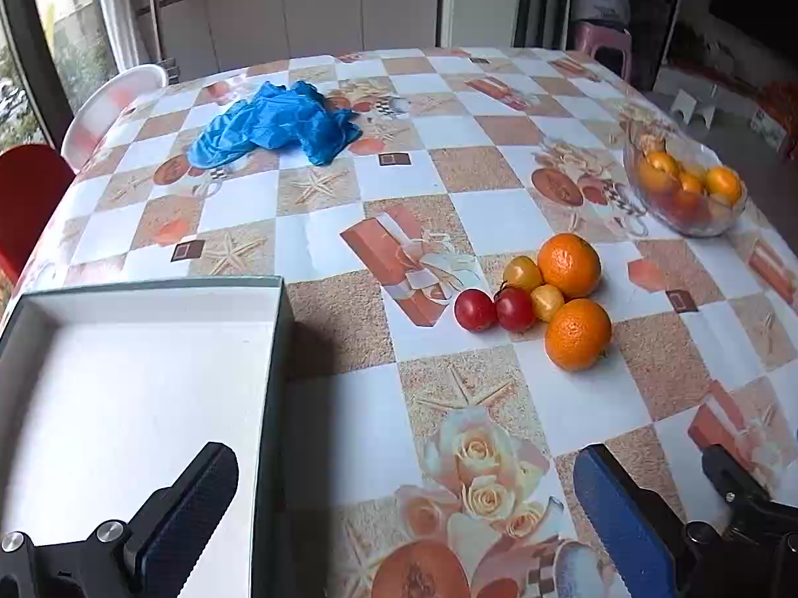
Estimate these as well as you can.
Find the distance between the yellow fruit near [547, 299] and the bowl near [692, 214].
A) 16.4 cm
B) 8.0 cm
A
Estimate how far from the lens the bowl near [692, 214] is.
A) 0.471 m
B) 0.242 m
B
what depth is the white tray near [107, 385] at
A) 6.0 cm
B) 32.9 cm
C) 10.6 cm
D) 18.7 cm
D
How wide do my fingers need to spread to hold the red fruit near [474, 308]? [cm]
2.1 cm.
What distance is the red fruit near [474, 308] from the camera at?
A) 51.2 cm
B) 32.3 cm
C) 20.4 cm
C
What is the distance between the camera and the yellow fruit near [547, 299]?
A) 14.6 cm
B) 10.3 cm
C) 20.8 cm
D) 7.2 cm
C
